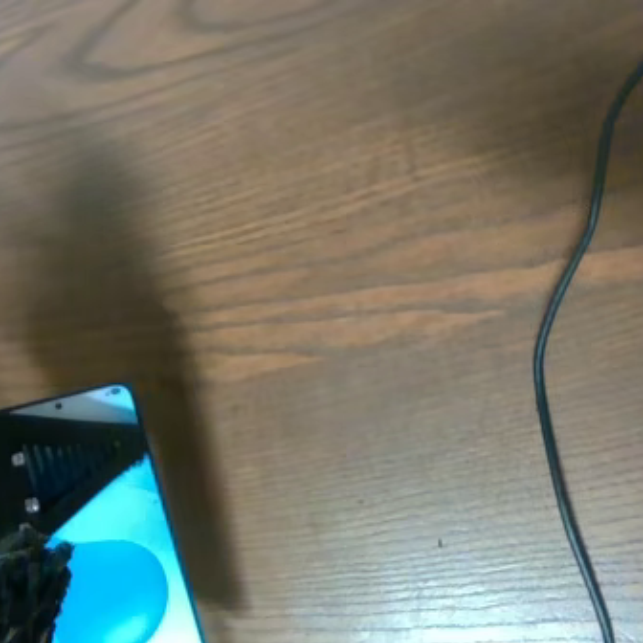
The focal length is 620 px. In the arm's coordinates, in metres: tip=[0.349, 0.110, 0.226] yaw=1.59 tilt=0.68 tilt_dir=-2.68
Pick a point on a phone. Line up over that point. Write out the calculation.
Phone: pixel (127, 634)
Spot straight below the gripper: (494, 487)
Gap right in the image: about -0.165 m
Gap up in the image: about -0.069 m
Image right, in the arm's axes = (cos(yaw), sin(yaw)) = (cos(1.59), sin(1.59)) = (-0.019, 1.000)
Image up, in the arm's axes = (-sin(yaw), cos(yaw)) = (-1.000, -0.019)
Move = gap right * image right + gap up * image up = -0.165 * (-0.019, 1.000) + (-0.069) * (-1.000, -0.019) = (0.072, -0.164) m
Goal = tip + move = (0.349, 0.110) + (0.072, -0.164) = (0.421, -0.054) m
Distance to move = sqrt(0.072^2 + (-0.164)^2) = 0.179 m
Already lined up (within 0.02 m)? 0.179 >= 0.02, so no
